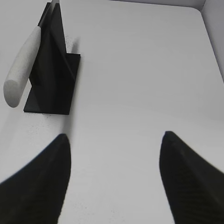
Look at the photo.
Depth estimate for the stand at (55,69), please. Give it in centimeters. Its depth is about 40.4 centimeters.
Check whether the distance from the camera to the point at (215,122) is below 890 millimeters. yes
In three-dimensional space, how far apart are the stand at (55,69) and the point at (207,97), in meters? Best guess: 0.298 meters.
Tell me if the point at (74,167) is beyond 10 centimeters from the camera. yes
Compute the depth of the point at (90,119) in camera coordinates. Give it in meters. The camera is 0.411 meters from the point at (90,119).
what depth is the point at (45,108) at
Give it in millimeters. Roughly 401 millimeters from the viewpoint.
